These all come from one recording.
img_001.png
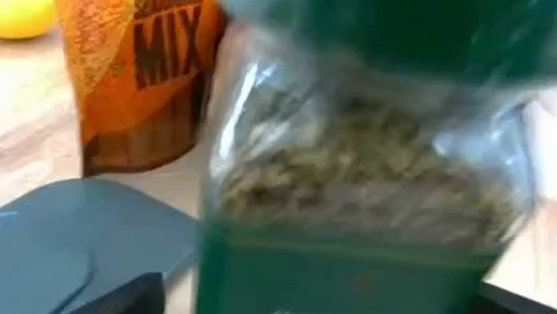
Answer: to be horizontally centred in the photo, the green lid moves left.
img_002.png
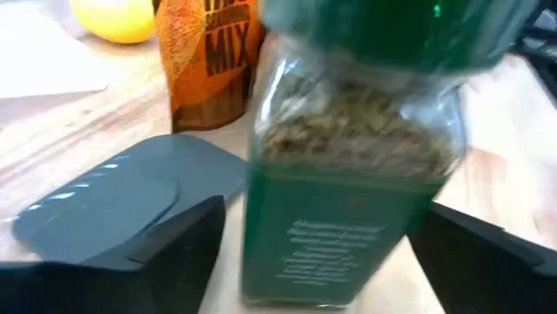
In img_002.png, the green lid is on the right.
